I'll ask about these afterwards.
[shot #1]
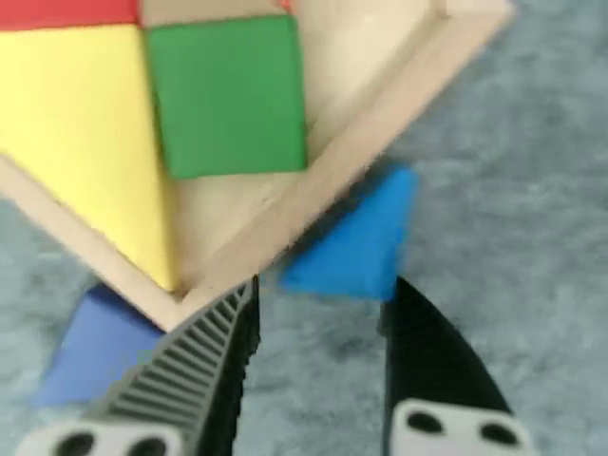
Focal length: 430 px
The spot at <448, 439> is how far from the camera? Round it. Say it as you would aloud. seven centimetres
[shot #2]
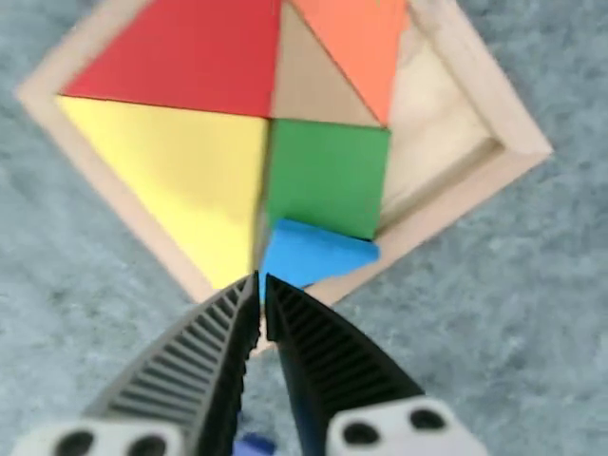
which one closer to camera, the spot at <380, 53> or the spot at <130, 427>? the spot at <130, 427>
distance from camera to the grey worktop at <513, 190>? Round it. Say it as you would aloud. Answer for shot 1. twelve centimetres
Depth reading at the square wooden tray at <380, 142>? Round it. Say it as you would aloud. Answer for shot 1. eleven centimetres
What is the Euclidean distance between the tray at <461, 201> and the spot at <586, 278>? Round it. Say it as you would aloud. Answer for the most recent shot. five centimetres
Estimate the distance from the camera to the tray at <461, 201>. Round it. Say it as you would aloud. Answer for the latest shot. fourteen centimetres
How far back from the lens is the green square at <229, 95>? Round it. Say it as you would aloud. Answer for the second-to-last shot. eleven centimetres
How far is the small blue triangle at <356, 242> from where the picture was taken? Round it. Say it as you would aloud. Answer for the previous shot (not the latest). eleven centimetres
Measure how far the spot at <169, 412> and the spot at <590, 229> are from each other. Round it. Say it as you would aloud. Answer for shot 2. fourteen centimetres
